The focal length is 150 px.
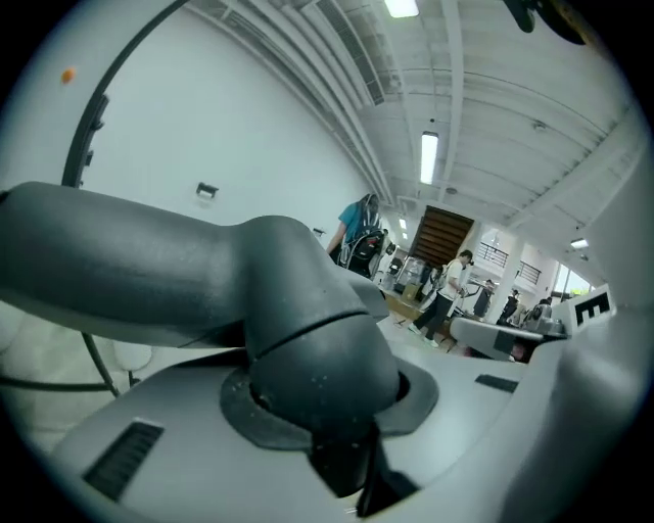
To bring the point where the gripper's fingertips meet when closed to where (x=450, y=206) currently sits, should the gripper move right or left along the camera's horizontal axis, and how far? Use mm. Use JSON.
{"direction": "right", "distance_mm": 2949}

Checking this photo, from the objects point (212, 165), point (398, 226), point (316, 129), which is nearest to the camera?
point (212, 165)

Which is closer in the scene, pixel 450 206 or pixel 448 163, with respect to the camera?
pixel 448 163

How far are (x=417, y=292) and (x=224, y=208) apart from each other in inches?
182.96

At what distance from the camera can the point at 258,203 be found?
5.324ft

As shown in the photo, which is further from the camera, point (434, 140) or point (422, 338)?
point (422, 338)

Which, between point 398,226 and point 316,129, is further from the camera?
point 398,226

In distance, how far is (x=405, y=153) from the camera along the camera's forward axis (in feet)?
7.532

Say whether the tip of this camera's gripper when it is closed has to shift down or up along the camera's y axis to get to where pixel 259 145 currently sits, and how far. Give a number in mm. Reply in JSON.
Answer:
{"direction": "up", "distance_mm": 1233}

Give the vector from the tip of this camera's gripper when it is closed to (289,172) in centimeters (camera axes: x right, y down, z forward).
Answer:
(-46.6, -113.5, 165.8)

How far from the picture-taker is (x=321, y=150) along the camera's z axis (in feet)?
6.523

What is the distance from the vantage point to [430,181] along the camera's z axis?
219.9 centimetres

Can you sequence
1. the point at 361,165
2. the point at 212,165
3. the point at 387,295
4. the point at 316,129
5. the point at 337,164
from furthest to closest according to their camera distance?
the point at 387,295
the point at 361,165
the point at 337,164
the point at 316,129
the point at 212,165

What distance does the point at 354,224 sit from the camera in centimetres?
125.7

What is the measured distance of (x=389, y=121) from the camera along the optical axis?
67.47 inches

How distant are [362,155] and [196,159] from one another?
2.365 meters

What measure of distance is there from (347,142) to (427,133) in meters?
1.300

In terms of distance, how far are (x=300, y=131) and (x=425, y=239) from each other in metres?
4.606

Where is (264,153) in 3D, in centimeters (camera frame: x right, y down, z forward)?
(-66.9, -112.9, 141.8)

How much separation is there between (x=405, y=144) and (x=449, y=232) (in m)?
3.067

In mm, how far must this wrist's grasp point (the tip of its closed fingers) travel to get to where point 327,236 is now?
2858

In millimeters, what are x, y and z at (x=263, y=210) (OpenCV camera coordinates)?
(-745, -560, 1711)

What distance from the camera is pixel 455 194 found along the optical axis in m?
2.662

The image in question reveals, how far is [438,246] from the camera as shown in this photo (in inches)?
166.95

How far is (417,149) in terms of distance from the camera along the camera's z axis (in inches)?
79.43

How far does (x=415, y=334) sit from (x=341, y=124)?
11.977 feet

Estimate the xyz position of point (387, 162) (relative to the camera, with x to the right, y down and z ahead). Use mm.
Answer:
(1290, -2005, 2824)
